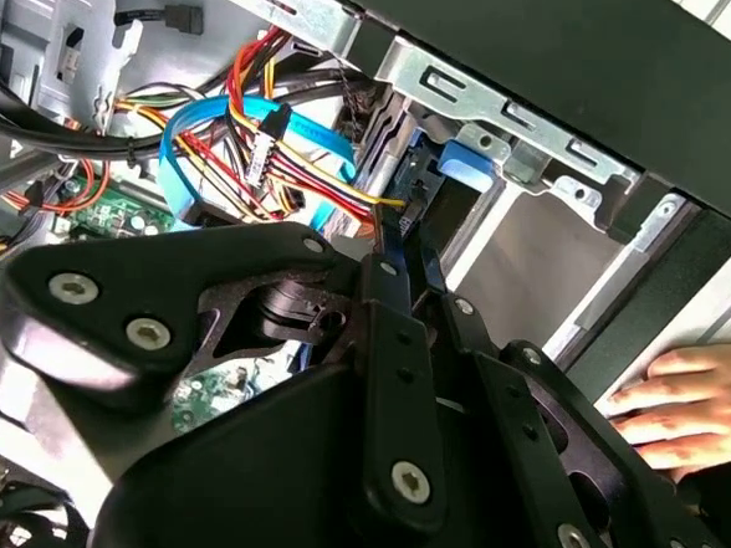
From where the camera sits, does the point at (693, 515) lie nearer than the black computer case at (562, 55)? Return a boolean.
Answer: True
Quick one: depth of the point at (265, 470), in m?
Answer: About 0.066 m
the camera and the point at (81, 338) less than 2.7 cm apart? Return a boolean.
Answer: False
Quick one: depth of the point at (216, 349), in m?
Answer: About 0.107 m
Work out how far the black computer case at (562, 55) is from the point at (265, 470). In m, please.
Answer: About 0.119 m
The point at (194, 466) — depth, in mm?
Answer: About 62 mm
